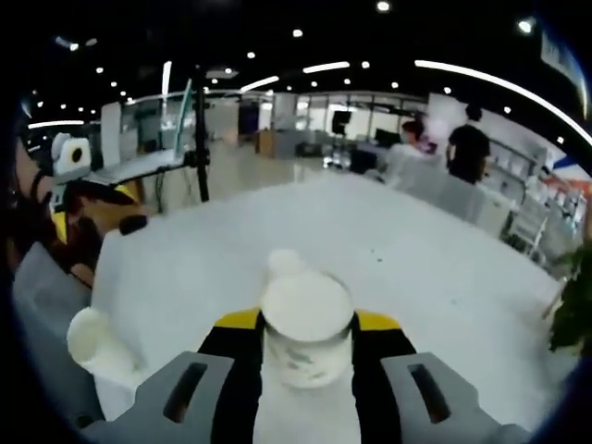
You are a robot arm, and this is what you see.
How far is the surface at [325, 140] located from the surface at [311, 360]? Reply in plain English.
From the surface at [325, 140] to the surface at [311, 360] it is 18.2 feet.
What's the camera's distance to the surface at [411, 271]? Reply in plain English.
In this image, the depth of the surface at [411, 271] is roughly 1.2 feet.
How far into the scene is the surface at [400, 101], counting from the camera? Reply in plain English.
Relative to the camera, the surface at [400, 101] sits at a depth of 13.0 feet.
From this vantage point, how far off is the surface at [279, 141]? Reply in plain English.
In camera coordinates, the surface at [279, 141] has a depth of 15.8 feet.
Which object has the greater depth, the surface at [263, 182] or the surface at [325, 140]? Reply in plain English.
Of the surface at [263, 182] and the surface at [325, 140], the one with the larger depth is the surface at [325, 140].
